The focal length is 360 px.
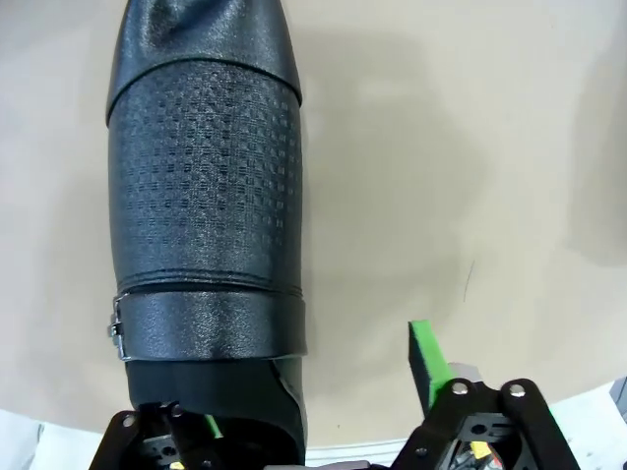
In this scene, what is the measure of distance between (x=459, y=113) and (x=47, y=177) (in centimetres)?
22.7

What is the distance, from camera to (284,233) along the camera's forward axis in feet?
0.409

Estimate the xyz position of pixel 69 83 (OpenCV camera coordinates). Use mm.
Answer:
(-128, -80, 144)

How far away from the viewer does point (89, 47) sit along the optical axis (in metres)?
0.138

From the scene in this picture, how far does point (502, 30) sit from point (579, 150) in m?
0.087

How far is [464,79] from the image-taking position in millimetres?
154

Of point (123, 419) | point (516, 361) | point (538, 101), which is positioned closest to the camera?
point (123, 419)

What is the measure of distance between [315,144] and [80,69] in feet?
0.429

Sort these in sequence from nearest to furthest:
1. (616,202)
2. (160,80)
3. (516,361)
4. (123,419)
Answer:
(123,419)
(160,80)
(616,202)
(516,361)

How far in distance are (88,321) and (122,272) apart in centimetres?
13.2

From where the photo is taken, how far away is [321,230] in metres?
0.184

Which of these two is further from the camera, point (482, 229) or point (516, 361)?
point (516, 361)

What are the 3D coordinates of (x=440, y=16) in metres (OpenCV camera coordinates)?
(0.061, -0.105, 0.141)

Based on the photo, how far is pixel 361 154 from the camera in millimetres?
169

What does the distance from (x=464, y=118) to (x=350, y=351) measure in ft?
0.503

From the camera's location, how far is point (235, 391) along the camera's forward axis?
0.324ft

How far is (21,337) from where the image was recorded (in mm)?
210

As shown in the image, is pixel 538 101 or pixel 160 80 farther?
pixel 538 101

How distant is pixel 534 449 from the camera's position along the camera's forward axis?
0.209 ft

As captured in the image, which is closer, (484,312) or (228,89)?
(228,89)

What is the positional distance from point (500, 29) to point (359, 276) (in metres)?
0.155

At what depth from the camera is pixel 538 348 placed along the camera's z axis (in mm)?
231

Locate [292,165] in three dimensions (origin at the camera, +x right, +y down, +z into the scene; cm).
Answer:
(-0.8, -2.5, 12.8)
